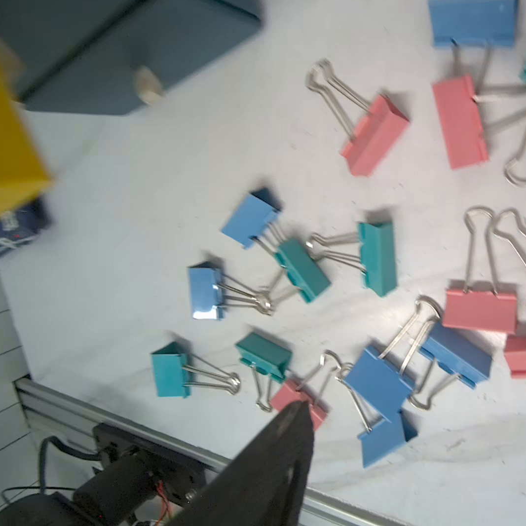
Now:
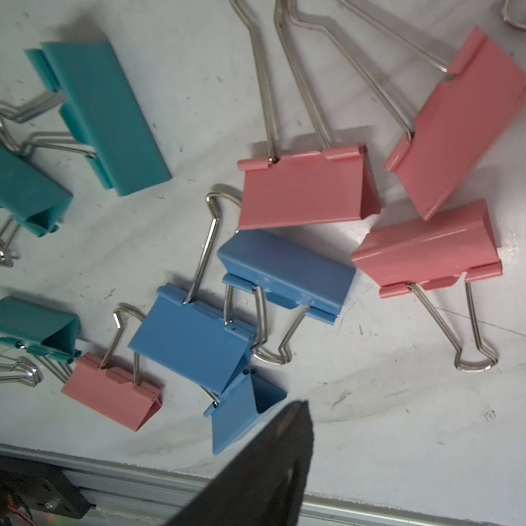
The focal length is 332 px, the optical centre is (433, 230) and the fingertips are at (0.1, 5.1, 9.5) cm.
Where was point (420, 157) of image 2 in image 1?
out of view
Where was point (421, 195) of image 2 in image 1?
out of view
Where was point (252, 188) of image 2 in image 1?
[451, 304]
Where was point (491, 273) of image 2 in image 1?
out of view
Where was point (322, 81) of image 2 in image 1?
[499, 259]
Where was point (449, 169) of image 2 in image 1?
out of view
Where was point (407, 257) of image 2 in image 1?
out of view
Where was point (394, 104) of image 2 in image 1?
out of view
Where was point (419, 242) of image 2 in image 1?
out of view
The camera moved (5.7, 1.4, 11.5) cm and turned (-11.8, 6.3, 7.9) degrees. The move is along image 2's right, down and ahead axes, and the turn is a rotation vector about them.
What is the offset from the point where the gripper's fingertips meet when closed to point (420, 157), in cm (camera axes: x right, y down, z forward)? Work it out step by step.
Match in image 1: out of view, so can't triangulate
Depth ≈ 11.0 cm
Right of the camera = (x − centre x) × depth / focal length = (420 − 433) × 11.0 / 332 = -0.4 cm
Down from the camera = (y − centre y) × depth / focal length = (157 − 230) × 11.0 / 332 = -2.4 cm
From the fingertips = (right, down, depth) − fingertips = (-0.4, -2.4, 11.0) − (0.1, 5.1, 9.5) = (-0.5, -7.5, 1.5) cm
Would closing now pinch that exact spot? no
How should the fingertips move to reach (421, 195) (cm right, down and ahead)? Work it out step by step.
Match in image 1: out of view, so can't triangulate
Depth ≈ 11.0 cm
Right of the camera = (x − centre x) × depth / focal length = (421 − 433) × 11.0 / 332 = -0.4 cm
Down from the camera = (y − centre y) × depth / focal length = (195 − 230) × 11.0 / 332 = -1.2 cm
From the fingertips = (right, down, depth) − fingertips = (-0.4, -1.2, 11.0) − (0.1, 5.1, 9.5) = (-0.5, -6.3, 1.5) cm
Would closing now pinch that exact spot? no
